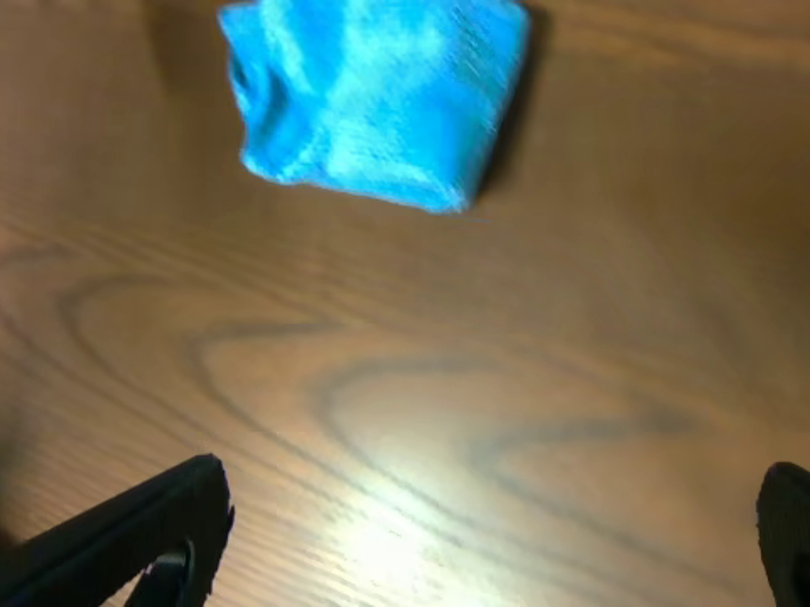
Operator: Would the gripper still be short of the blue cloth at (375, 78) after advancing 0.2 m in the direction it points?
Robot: Yes
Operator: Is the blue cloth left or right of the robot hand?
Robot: Left
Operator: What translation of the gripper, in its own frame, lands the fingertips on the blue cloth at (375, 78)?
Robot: 0.060 m to the left; 0.059 m up; 0.235 m forward
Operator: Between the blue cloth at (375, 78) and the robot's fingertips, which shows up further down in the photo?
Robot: The robot's fingertips
